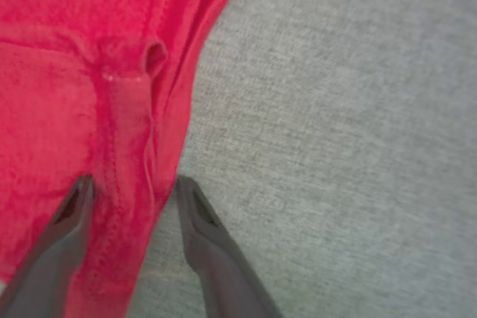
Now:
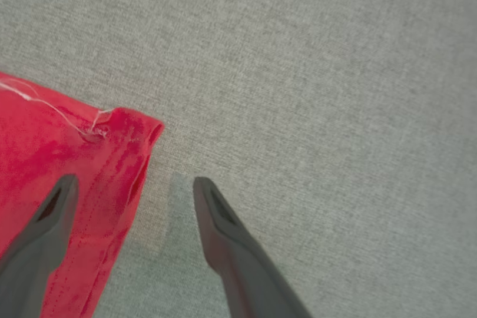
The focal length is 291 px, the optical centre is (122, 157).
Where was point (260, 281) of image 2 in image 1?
on the gripper
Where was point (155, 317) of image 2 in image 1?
[339, 128]
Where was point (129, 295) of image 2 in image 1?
[294, 95]
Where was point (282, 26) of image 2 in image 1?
out of view
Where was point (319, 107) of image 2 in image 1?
out of view
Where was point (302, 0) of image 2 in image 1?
out of view
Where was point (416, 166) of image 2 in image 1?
out of view
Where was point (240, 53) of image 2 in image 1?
out of view
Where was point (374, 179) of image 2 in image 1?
out of view
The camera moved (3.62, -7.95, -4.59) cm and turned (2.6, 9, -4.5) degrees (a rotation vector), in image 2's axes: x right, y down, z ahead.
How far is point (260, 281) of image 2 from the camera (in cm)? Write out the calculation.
Match in image 1: it moves with the camera, so can't triangulate
Depth ≈ 6.7 cm
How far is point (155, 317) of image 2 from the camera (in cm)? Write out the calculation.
Match in image 1: (339, 128)
Lens distortion: too large to triangulate
Depth ≈ 14.3 cm
